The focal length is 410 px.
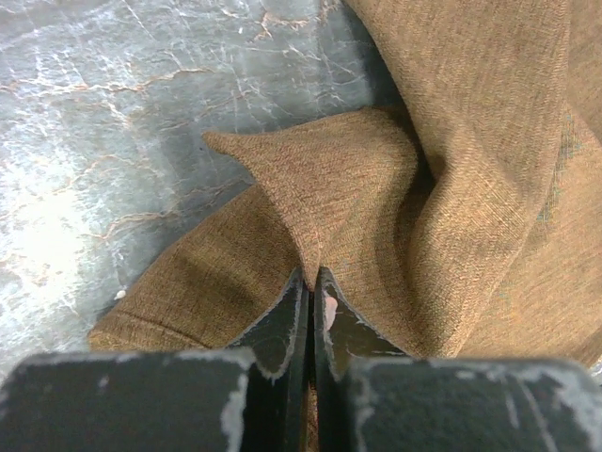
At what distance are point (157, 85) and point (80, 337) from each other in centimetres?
11.1

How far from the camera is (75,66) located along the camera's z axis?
6.32 inches

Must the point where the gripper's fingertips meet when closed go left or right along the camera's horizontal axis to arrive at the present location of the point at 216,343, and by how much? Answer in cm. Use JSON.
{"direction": "left", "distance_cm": 3.9}

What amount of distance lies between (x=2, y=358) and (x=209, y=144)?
0.12m

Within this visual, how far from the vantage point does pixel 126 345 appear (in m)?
0.17

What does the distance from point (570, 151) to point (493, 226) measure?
0.12 m

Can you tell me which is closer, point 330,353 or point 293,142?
point 330,353

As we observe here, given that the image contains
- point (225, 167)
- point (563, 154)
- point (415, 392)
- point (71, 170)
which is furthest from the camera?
point (563, 154)

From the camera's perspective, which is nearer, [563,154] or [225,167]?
[225,167]

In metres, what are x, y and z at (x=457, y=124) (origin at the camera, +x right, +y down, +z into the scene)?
(0.068, -0.044, 0.174)

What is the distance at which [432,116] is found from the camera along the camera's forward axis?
176mm

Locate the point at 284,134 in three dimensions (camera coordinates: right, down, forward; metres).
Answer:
(-0.007, -0.038, 0.171)

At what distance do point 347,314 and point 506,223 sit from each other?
0.10 metres

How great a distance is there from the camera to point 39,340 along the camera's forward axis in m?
0.17

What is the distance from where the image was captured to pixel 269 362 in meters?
0.07

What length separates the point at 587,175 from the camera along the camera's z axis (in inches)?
10.12

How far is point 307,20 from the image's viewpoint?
19.2cm

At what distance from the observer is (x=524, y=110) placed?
0.18 meters

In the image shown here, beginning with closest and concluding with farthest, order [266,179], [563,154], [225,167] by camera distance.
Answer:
[266,179] → [225,167] → [563,154]

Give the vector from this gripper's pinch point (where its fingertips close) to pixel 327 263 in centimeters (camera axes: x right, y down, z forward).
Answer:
(0.7, -0.4, 1.3)

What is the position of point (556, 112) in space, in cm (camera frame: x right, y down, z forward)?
(11.8, -5.2, 18.1)

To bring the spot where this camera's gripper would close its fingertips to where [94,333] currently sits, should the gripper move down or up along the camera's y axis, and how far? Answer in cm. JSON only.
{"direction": "down", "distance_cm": 2.5}

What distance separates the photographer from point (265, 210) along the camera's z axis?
17.9 centimetres

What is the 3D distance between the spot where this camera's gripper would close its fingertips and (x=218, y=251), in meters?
0.05

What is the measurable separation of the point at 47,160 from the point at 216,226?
0.07 metres

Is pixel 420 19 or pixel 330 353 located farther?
pixel 420 19

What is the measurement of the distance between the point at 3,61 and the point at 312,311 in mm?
146
